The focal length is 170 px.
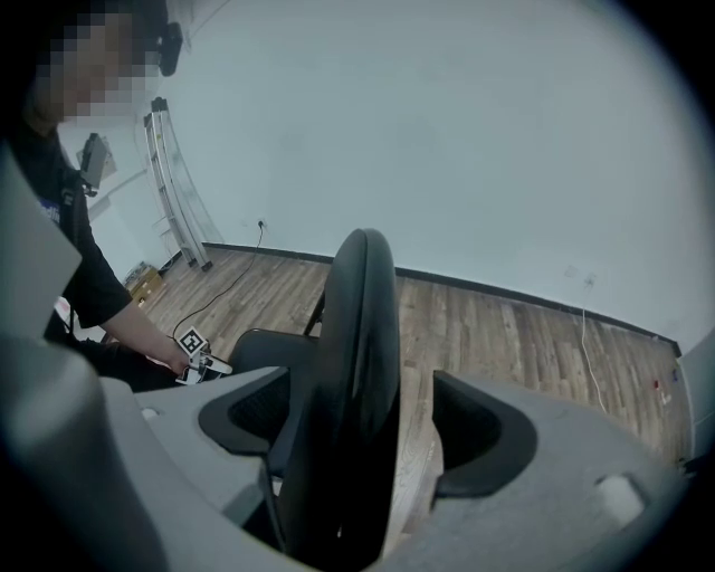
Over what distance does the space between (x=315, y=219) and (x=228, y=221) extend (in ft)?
3.549

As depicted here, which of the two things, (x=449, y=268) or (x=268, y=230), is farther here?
(x=268, y=230)

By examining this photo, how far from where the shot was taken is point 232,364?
0.460 metres

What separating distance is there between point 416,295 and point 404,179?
701mm

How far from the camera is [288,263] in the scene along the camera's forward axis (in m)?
1.431

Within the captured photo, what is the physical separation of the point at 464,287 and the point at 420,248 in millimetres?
432

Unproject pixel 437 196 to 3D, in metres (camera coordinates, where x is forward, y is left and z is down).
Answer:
(0.746, -0.395, -0.460)

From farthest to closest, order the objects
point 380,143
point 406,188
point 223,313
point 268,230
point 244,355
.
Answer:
point 268,230
point 223,313
point 406,188
point 380,143
point 244,355

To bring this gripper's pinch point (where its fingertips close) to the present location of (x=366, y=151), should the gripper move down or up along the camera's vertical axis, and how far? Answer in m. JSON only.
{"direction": "up", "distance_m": 0.724}

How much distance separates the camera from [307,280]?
126.1cm

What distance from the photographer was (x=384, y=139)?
0.632 metres

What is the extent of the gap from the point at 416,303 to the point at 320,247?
808 mm

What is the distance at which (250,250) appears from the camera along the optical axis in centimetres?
158.6

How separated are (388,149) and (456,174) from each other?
13.44 inches

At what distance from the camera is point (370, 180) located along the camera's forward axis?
0.807 metres

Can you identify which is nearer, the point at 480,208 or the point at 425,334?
the point at 480,208

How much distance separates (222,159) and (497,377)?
7.640 feet

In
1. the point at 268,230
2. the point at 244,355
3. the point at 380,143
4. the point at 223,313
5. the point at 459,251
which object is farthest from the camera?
the point at 268,230

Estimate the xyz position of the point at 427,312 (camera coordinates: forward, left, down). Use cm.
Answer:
(99.1, -42.1, 15.4)

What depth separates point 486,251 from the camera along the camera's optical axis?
84.1cm

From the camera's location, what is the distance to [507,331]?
825 millimetres

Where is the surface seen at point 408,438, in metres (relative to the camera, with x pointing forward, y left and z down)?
(0.571, -0.214, 0.656)

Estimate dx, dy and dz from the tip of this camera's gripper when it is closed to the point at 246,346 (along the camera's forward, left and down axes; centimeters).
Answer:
(39.0, 37.7, 15.0)

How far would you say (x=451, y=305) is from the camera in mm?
1002

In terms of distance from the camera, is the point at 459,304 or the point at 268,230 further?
the point at 268,230

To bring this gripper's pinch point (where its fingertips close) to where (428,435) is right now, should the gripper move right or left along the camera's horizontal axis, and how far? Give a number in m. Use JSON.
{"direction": "right", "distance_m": 0.310}

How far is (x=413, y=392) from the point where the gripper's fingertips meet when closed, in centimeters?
79.5
